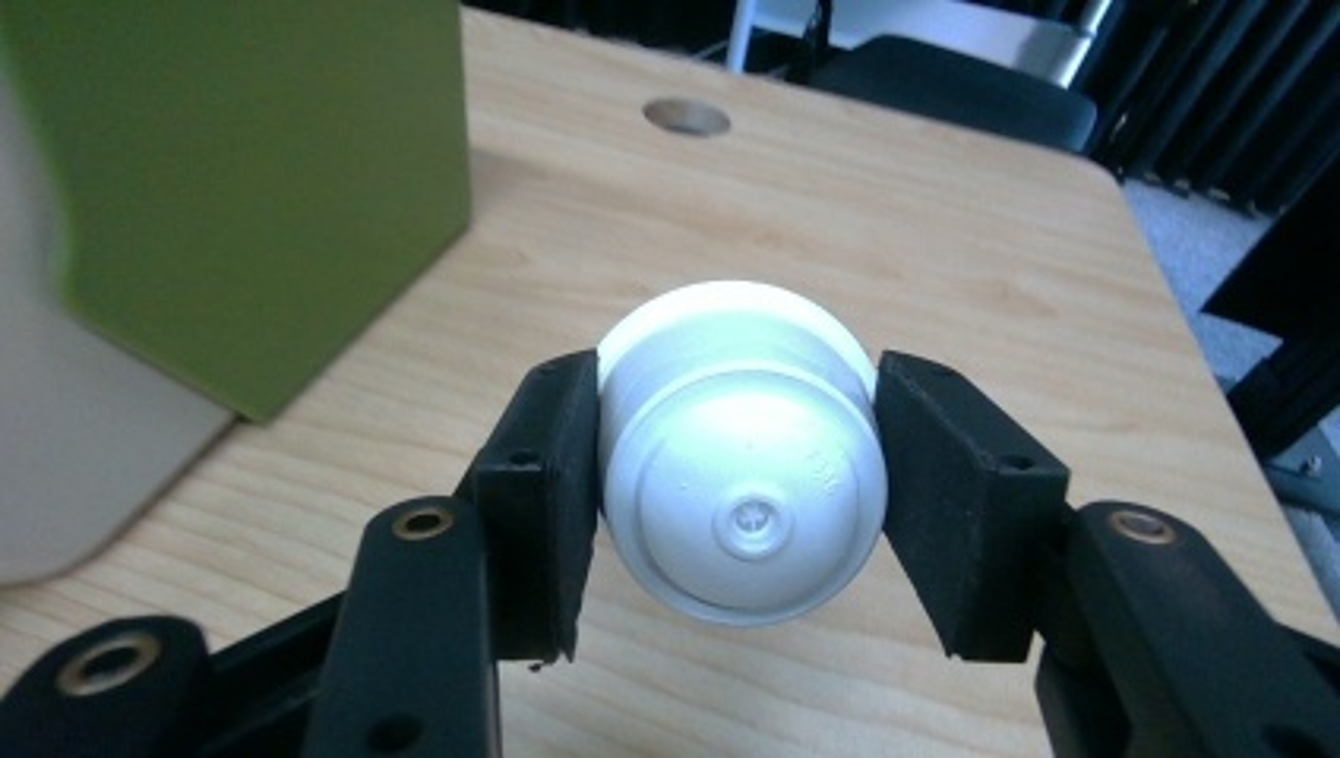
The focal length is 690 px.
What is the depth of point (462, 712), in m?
0.047
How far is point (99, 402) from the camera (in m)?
0.144
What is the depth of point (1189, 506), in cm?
22.0
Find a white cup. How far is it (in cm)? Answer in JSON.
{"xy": [741, 459], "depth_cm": 8.3}
